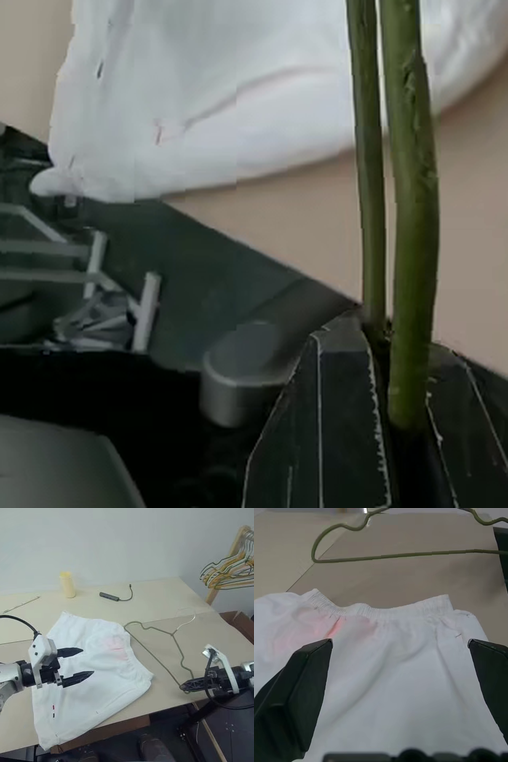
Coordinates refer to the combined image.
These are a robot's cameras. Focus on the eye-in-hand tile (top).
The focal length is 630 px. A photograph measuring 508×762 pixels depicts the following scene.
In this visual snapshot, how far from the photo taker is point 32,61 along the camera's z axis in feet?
1.61

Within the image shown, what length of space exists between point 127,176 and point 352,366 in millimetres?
280

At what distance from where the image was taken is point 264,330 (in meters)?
0.51

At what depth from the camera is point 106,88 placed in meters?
0.38

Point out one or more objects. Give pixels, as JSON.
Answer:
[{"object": "wire", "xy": [398, 160]}]

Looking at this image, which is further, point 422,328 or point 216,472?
point 216,472

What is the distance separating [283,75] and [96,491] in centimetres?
19.9

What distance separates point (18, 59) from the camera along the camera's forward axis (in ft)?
1.70

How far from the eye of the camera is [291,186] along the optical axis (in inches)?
9.87

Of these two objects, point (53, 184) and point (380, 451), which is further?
point (53, 184)

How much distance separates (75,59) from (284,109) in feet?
0.74

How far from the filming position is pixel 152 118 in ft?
1.07

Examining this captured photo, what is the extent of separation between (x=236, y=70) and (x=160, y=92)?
6.5 cm

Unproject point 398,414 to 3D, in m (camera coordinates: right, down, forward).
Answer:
(0.015, 0.017, 0.064)

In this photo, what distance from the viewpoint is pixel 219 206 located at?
290 millimetres

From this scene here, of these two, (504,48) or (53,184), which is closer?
(504,48)

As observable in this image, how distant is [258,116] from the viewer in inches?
9.73

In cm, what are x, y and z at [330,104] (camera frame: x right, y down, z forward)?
(2.6, -5.0, 21.5)
